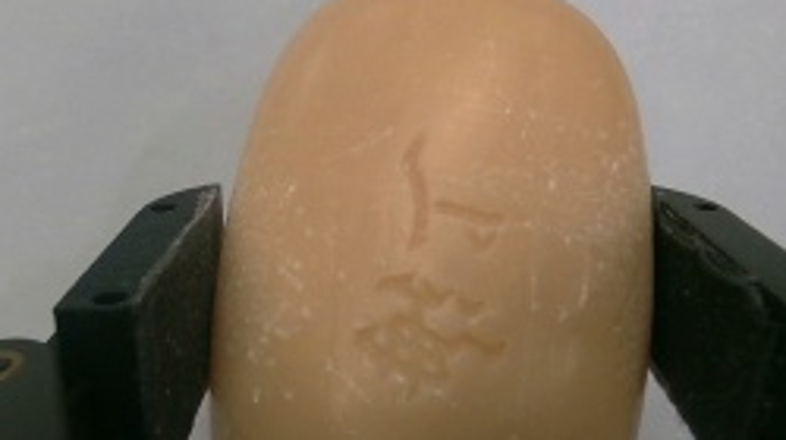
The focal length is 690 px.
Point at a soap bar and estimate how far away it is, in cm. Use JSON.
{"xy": [435, 275], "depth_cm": 8.0}
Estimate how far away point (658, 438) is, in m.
0.135
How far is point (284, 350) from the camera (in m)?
0.083
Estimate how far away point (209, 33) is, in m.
0.147
